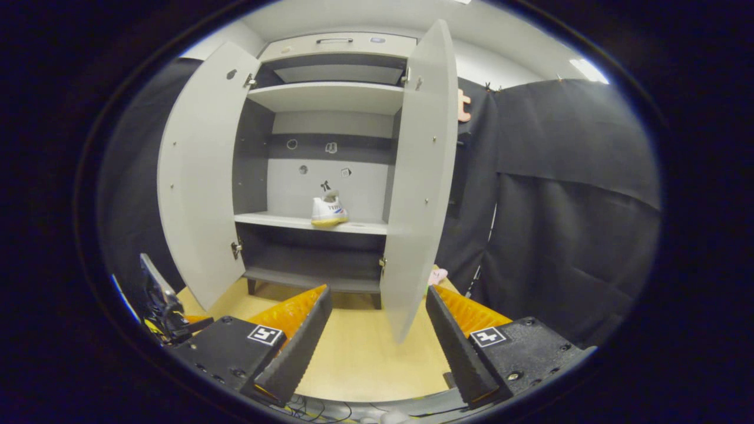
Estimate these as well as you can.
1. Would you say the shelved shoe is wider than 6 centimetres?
Yes
